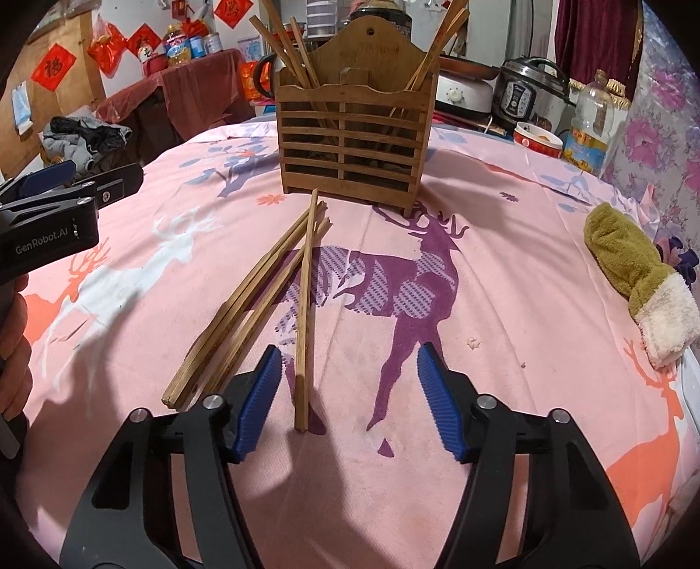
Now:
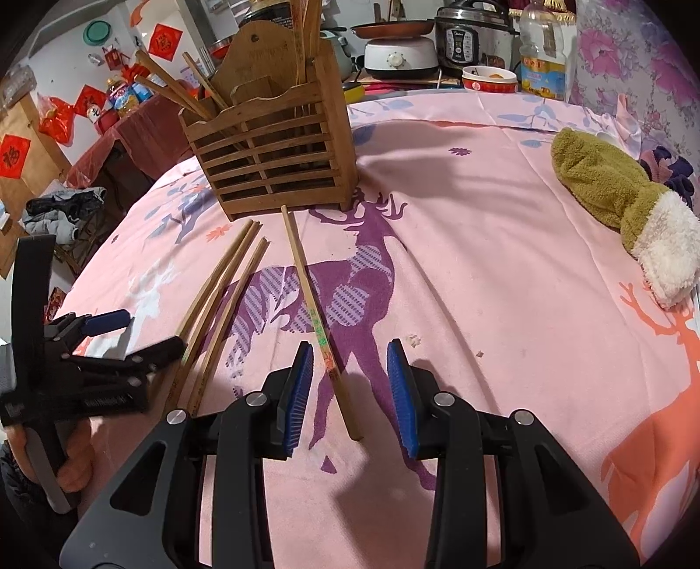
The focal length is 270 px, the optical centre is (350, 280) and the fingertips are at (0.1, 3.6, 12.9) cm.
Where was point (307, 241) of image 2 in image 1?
[371, 233]
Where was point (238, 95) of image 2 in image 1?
[347, 76]
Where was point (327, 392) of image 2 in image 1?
[391, 375]
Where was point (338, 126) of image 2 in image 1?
[425, 140]
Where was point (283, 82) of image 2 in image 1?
[382, 81]
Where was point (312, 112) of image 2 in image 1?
[412, 119]
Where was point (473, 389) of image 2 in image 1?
[521, 390]
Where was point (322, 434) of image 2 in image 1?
[382, 416]
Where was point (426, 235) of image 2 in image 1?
[483, 258]
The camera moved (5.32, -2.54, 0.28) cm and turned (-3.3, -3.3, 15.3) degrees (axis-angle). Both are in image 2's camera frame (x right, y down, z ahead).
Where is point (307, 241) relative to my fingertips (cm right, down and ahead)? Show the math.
In image 1: (371, 233)
Lens distortion: small
With the camera's turn undone = (371, 233) rotated by (3.3, 3.3, -15.3) degrees = (371, 211)
Parallax in x = 371 - 307 = 64 px
Pixels from centre = 371 - 350 = 21 px
Depth = (focal length × move right - pixels from centre × move ahead) / parallax = (270 × 5.32 - 21 × 0.28) / 64 = (1436.4 - 5.88) / 64 = 1430.52 / 64 = 22.4 cm
Right of the camera = (x - centre x) × depth / focal length = (307 - 350) × 22.4 / 270 = -3.6 cm
Down from the camera = (y - centre y) × depth / focal length = (241 - 280) × 22.4 / 270 = -3.2 cm
Offset = (right, down, depth) - fingertips = (-3.6, -3.2, 22.4) - (0.1, 3.6, 12.9) = (-3.7, -6.8, 9.5) cm
Between the fingers? no
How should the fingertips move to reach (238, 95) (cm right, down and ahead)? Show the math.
In image 1: (347, 76)
Lens distortion: too large to triangulate
Depth by eye ≈ 17.1 cm
Right of the camera ≈ -9.3 cm
Down from the camera ≈ -15.3 cm
Offset = (right, down, depth) - fingertips = (-9.3, -15.3, 17.1) - (0.1, 3.6, 12.9) = (-9.4, -18.9, 4.2) cm
Between the fingers? no
